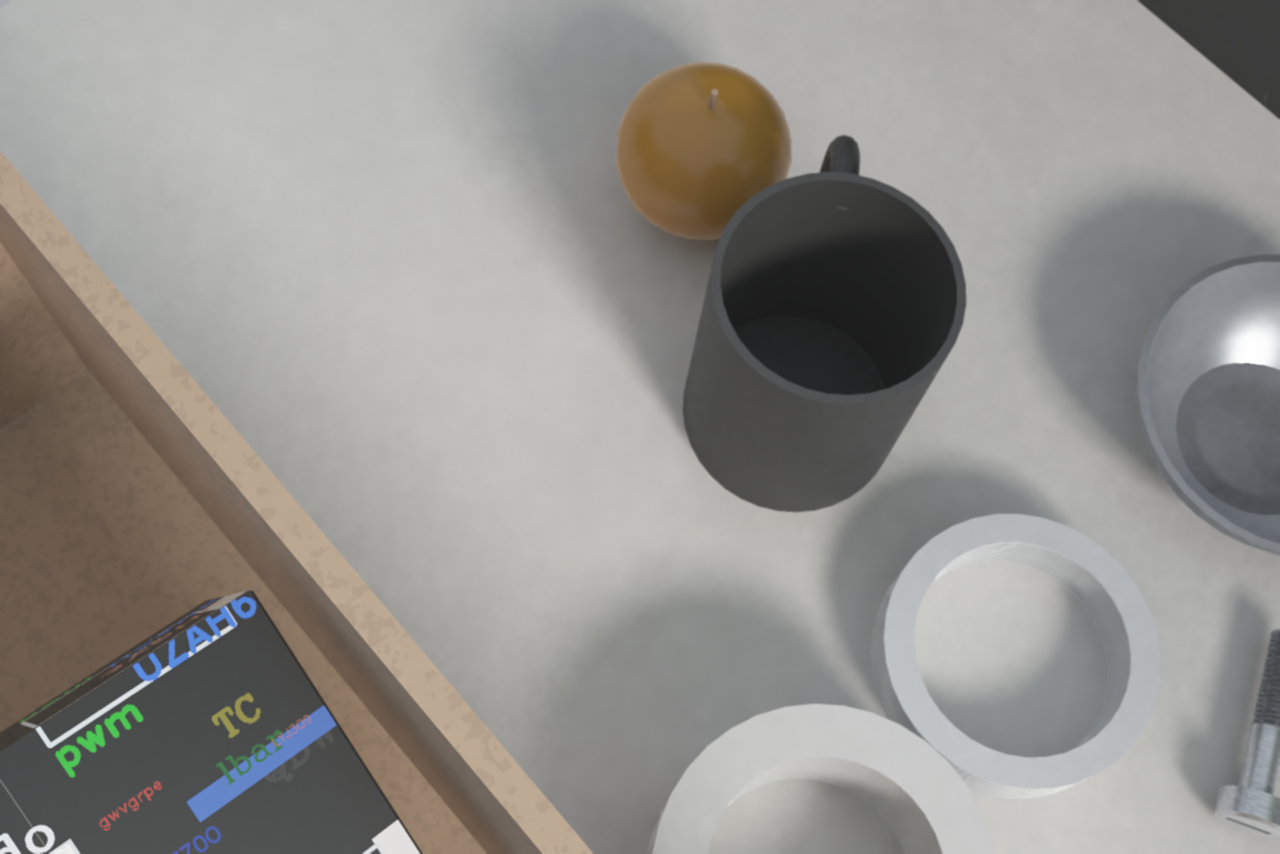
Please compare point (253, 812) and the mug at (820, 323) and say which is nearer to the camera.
point (253, 812)

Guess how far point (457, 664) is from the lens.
~556 mm

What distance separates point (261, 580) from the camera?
~560 mm

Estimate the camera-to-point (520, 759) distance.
~545 mm

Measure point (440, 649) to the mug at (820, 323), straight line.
~191 mm

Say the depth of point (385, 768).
~539 mm

